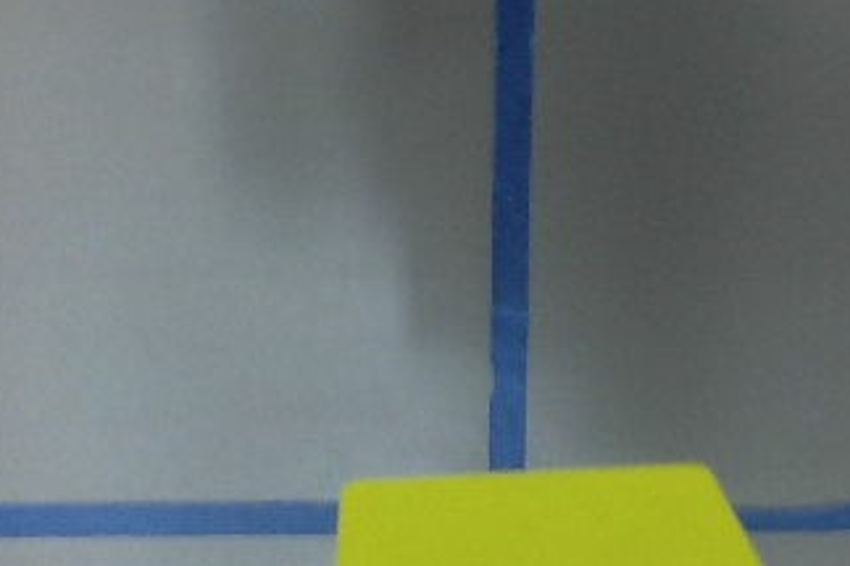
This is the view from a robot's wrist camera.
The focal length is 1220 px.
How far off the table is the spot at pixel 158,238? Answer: 0.0 cm
